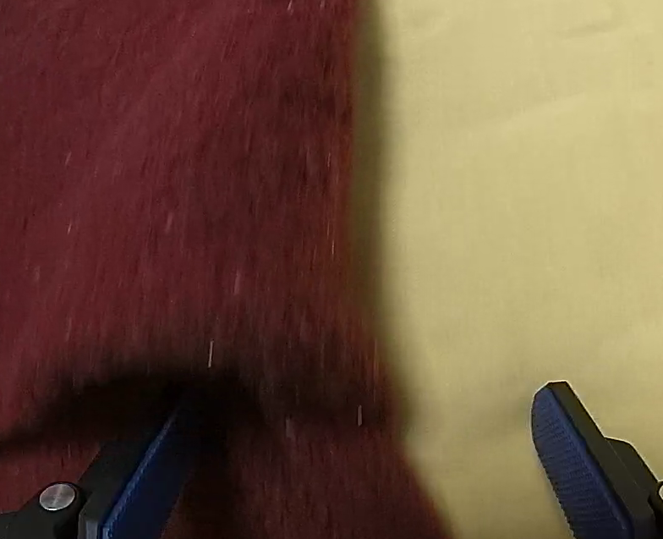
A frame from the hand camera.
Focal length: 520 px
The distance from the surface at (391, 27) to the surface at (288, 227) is 7.2 centimeters.
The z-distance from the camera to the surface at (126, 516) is 7.4 centimeters.
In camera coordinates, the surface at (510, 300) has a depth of 11.5 centimeters.
